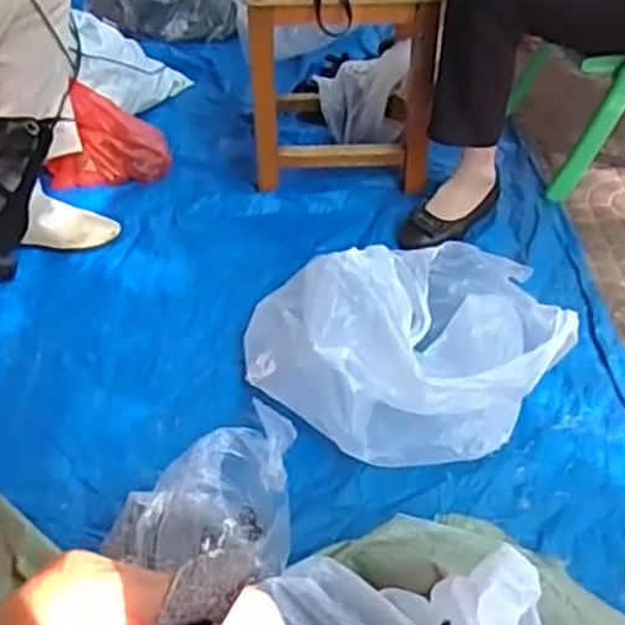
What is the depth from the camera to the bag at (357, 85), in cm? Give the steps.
Opposite edges: (393, 44), (393, 142)
Real span across the view ≈ 19.0 cm
Span in pixels = 142 - 44 = 98 px
Focal length ≈ 770 px
Depth = focal length * real span / span in pixels = 770 * 19.0 / 98 = 149.3 cm
